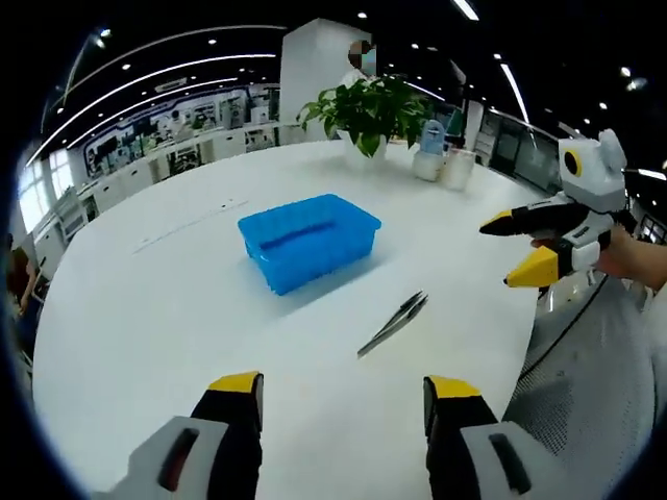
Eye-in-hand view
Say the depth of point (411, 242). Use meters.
About 0.366 meters
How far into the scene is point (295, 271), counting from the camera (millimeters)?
About 247 millimeters
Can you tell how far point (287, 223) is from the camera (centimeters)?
About 33.0 centimeters
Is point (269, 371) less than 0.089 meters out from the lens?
No
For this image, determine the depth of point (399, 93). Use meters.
About 0.481 meters
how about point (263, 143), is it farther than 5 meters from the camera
No
